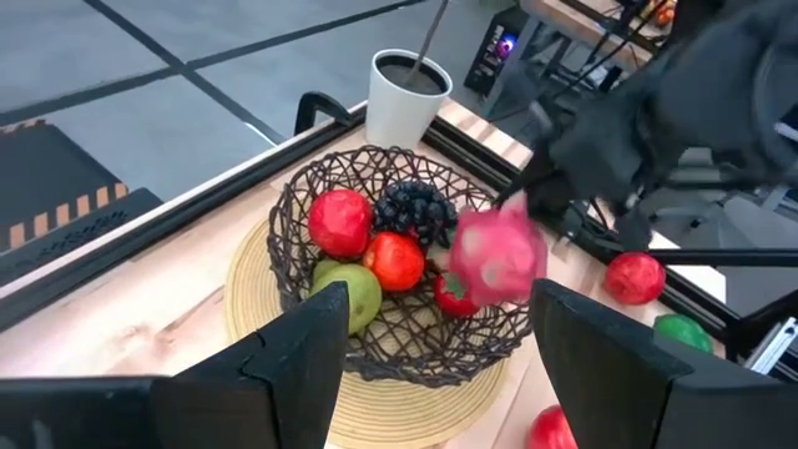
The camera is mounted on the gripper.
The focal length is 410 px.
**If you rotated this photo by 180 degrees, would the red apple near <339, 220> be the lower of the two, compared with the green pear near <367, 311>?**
yes

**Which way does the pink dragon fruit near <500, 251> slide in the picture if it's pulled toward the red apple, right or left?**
left

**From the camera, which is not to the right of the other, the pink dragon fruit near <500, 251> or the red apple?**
the red apple

